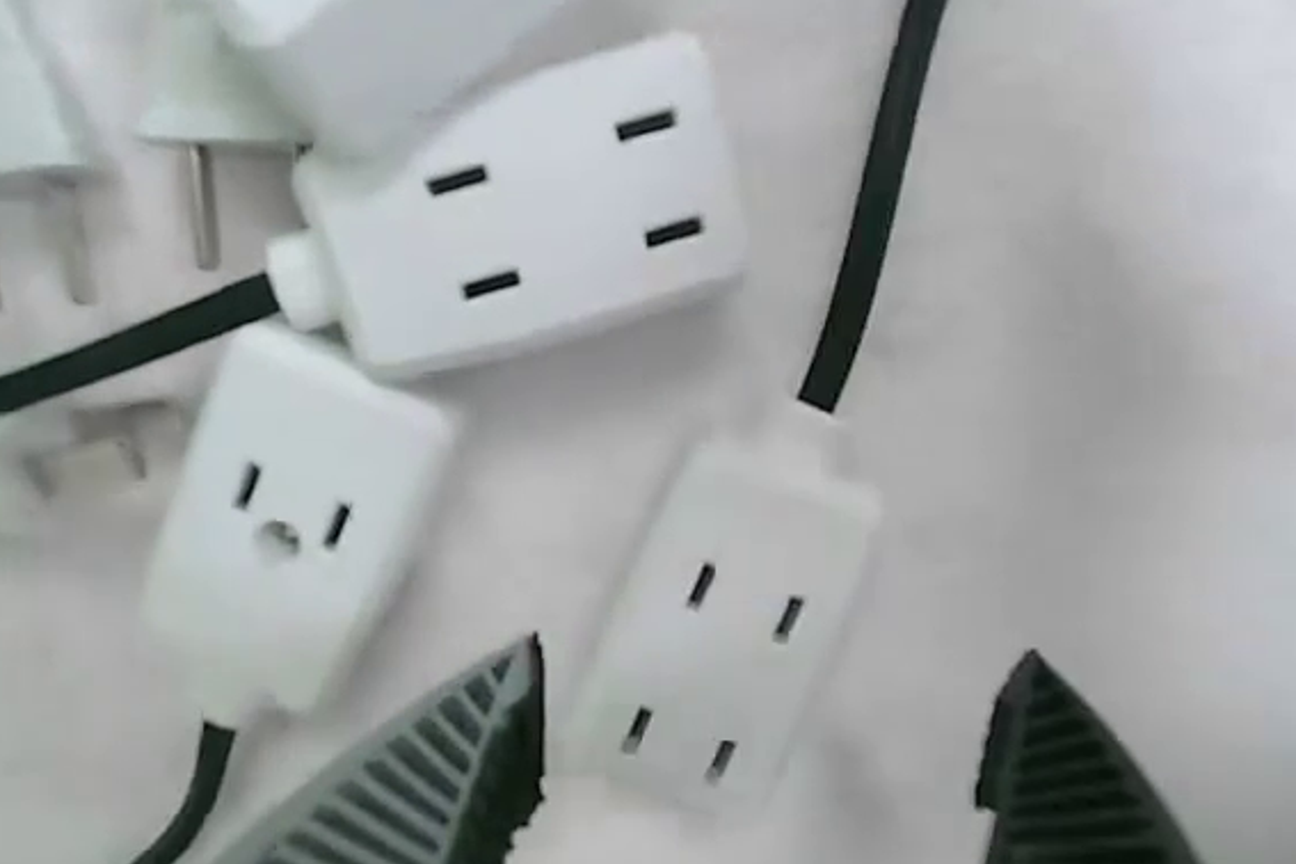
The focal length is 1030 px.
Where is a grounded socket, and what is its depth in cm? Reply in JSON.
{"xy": [289, 510], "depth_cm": 14.0}
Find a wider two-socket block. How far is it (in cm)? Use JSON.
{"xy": [517, 197], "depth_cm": 12.7}
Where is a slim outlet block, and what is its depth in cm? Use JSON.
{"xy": [718, 652], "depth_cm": 15.5}
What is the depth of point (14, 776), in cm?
17.4
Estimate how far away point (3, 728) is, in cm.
17.1
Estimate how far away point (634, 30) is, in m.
0.137
